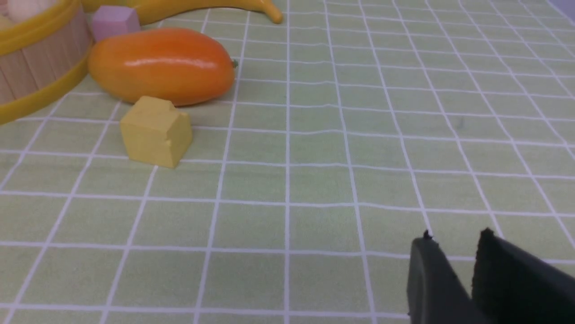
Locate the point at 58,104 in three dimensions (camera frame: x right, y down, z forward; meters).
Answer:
(-0.198, -0.054, 0.341)

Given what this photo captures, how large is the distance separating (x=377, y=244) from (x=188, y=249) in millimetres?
117

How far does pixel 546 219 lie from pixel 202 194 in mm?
238

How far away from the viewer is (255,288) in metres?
0.23

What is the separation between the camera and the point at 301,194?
286 mm

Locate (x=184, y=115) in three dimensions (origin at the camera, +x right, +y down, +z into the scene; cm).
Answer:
(-8.1, -3.9, 29.5)

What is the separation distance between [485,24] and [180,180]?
1.431 feet

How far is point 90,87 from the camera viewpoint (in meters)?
0.36

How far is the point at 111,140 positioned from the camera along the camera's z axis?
0.31m

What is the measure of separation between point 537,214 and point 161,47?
304mm

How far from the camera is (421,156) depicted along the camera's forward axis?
1.062ft

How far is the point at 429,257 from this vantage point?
0.320 ft

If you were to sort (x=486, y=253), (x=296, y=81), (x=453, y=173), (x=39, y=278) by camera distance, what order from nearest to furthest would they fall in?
(x=486, y=253)
(x=39, y=278)
(x=453, y=173)
(x=296, y=81)

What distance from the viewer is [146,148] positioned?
0.29m

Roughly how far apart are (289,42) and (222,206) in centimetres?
24.2

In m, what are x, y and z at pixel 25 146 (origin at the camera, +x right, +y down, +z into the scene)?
(-0.199, -0.017, 0.302)

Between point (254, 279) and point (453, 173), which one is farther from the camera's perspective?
point (453, 173)

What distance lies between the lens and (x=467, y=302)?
8.6cm

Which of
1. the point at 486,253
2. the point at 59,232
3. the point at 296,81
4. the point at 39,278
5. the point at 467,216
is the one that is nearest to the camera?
the point at 486,253

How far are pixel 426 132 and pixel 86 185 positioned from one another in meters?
0.27

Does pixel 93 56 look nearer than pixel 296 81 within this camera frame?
Yes

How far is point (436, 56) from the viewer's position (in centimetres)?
44.6

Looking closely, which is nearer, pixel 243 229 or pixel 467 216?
pixel 243 229
